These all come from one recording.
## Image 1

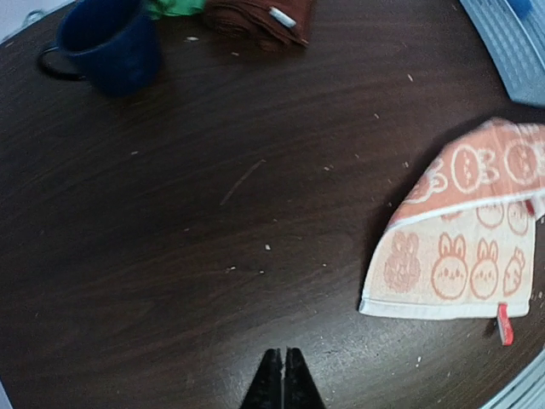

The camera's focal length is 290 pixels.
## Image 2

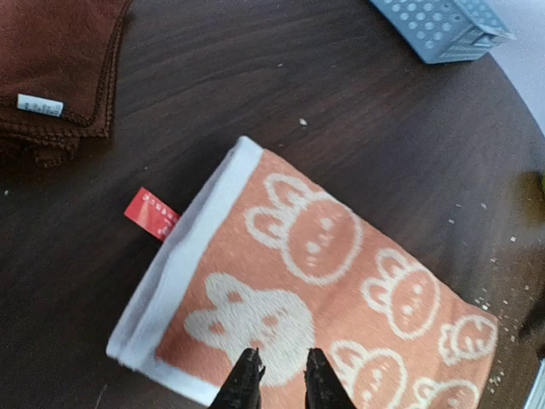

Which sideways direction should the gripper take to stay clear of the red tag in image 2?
right
